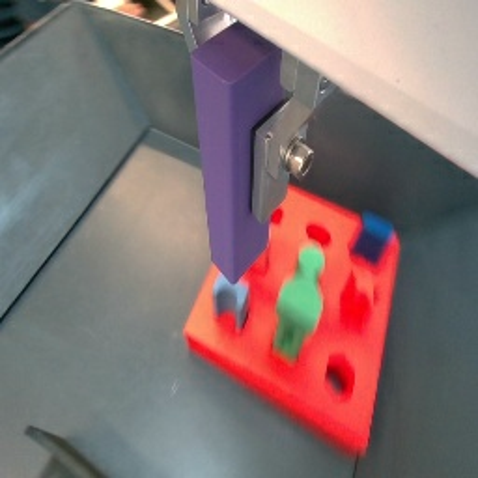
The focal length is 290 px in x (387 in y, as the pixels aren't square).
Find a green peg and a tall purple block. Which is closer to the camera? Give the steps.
Green peg: at (299, 307), depth ≈ 26.9 cm
Tall purple block: at (236, 71), depth ≈ 10.1 cm
Compare the depths: 10.1 < 26.9
Closer to the camera: tall purple block
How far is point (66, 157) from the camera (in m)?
0.491
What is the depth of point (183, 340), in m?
0.410
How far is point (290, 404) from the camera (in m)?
0.350
